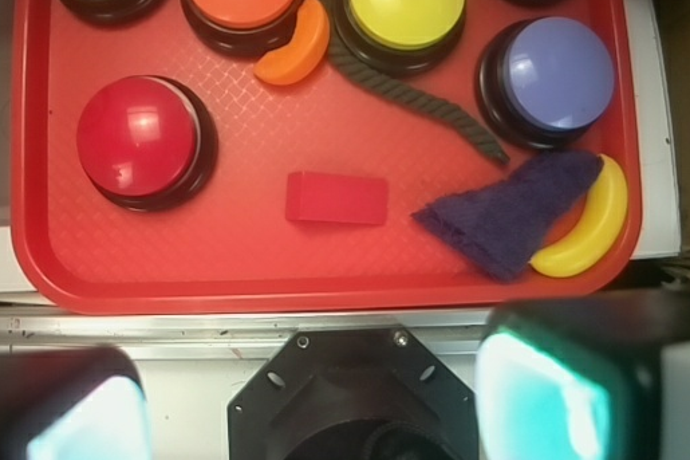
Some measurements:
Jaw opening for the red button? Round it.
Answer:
approximately 7 cm
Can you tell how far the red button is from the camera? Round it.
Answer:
approximately 25 cm
